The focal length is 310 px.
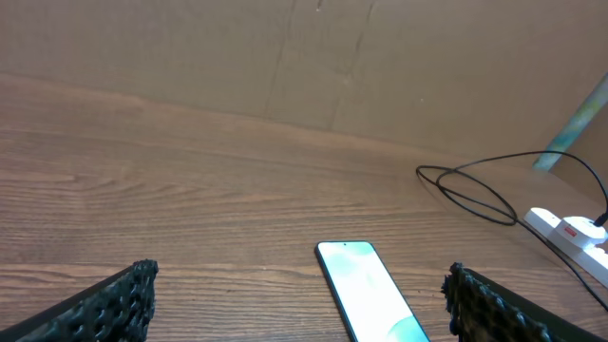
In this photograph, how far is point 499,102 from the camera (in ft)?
2.475

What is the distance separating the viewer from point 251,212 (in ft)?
1.236

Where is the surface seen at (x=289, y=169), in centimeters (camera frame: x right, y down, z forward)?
(-2.4, -0.3, 48.9)

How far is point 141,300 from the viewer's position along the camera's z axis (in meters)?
0.089

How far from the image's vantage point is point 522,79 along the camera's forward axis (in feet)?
2.408

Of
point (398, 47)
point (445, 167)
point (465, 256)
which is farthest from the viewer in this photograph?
point (445, 167)

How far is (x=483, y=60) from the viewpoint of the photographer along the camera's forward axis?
0.680 m

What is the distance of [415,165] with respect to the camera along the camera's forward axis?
65.8 centimetres

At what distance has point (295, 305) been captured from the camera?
28.5 cm

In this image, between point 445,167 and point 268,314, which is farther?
point 445,167

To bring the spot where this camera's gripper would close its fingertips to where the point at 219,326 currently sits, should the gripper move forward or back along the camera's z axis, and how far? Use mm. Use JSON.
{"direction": "forward", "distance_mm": 152}

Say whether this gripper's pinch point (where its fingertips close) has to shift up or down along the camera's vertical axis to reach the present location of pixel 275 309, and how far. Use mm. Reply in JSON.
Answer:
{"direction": "down", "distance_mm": 89}

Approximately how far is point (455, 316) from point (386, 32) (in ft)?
1.994

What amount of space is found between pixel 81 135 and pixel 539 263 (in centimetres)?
68.9

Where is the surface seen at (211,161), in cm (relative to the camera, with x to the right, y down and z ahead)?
(-13.4, -1.4, 44.2)

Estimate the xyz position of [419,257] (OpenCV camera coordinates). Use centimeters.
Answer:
(14.8, 11.2, 39.8)

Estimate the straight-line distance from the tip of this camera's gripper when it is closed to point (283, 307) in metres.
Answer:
0.205

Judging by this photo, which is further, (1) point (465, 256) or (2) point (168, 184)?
(1) point (465, 256)

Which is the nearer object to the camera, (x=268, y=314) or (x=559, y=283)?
(x=268, y=314)

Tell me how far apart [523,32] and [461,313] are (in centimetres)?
80.1

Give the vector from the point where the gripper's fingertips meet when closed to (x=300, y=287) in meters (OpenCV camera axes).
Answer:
(-0.003, 0.080, 0.208)

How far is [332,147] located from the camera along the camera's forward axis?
607 millimetres

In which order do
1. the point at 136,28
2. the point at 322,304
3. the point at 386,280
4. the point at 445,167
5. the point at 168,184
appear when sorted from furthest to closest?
the point at 445,167 > the point at 136,28 > the point at 168,184 > the point at 386,280 > the point at 322,304

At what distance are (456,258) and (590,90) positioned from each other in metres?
0.746

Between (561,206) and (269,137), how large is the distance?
0.696 metres

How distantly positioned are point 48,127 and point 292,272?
369 mm

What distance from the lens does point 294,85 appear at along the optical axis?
2.012ft
